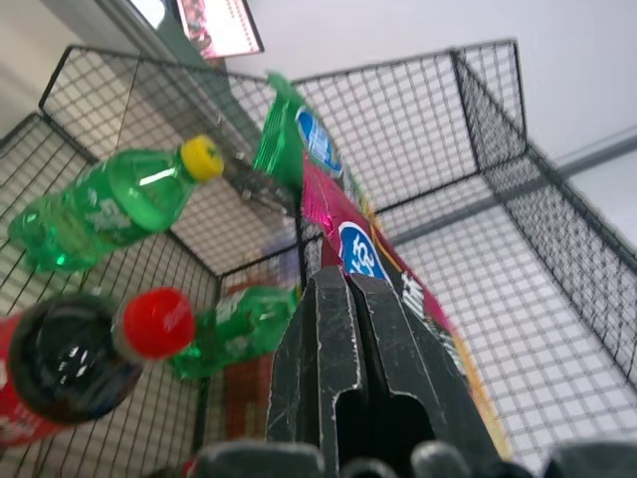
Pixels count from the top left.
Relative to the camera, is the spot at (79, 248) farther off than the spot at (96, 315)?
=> Yes.
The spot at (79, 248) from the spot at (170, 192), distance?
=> About 7.9 centimeters.
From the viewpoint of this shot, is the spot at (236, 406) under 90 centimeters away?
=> Yes.
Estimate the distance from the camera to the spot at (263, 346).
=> About 35.7 centimeters.
